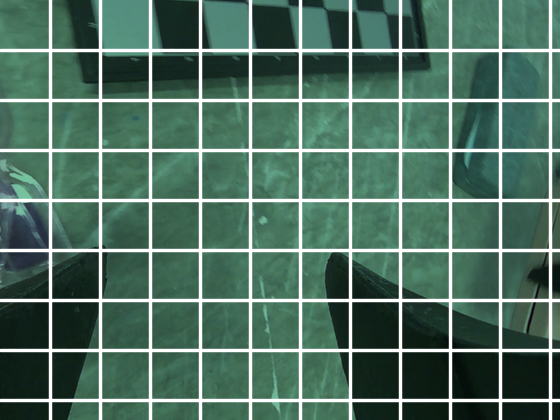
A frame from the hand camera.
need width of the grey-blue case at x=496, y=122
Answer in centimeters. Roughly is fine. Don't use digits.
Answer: Eight centimetres.
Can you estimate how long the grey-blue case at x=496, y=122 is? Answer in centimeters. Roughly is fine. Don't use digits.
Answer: Seventeen centimetres.
